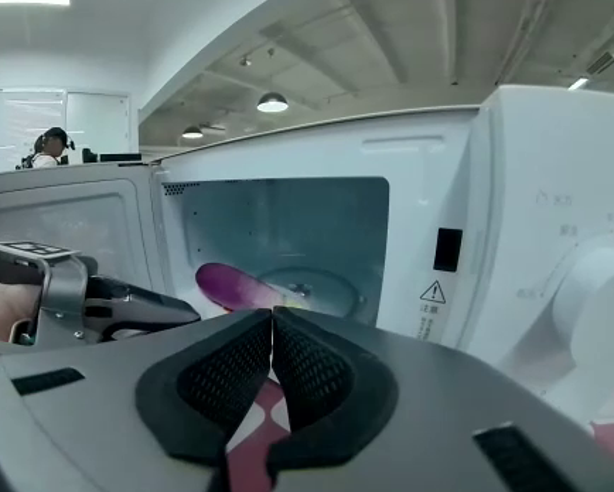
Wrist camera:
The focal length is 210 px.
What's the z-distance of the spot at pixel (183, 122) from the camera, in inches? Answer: 160.1 in
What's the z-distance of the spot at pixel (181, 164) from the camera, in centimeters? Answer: 20.0 cm
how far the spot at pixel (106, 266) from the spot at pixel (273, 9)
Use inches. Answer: 67.3 in
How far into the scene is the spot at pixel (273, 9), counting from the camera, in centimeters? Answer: 86.7 cm
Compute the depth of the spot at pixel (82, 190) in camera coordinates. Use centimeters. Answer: 16.5 cm
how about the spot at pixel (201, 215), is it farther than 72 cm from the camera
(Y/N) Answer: N
